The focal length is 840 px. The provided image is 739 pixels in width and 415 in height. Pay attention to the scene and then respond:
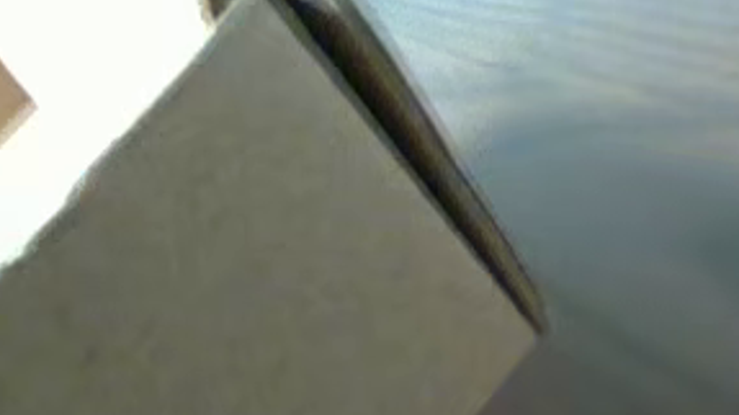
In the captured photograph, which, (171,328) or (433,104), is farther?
(433,104)

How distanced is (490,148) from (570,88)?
33 millimetres

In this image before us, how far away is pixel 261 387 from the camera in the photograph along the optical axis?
67 mm

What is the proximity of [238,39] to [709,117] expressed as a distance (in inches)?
8.04

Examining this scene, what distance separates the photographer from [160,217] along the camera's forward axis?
0.063 meters

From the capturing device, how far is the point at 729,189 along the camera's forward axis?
215 mm

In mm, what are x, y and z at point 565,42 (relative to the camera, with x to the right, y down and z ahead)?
(72, -60, 308)

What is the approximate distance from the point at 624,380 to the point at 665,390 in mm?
11

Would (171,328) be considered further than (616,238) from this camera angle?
No

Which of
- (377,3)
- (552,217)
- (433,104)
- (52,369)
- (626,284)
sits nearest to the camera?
(52,369)

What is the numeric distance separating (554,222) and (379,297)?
17.9 cm

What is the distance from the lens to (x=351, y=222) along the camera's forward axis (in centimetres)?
7.1

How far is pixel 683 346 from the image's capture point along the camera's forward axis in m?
0.189

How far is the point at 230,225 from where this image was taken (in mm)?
65

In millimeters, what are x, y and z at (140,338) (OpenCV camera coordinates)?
(-17, 10, 62)

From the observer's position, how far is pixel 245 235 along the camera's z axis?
0.216ft

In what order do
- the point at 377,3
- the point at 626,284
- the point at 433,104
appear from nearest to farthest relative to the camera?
1. the point at 626,284
2. the point at 433,104
3. the point at 377,3

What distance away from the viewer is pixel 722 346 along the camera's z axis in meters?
0.183

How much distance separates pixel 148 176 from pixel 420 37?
0.326m

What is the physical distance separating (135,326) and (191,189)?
11 millimetres

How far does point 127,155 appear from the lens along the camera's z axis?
6.1 centimetres

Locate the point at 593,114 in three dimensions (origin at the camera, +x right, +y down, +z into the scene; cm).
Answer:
(7.2, -2.9, 26.9)

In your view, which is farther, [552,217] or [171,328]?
[552,217]
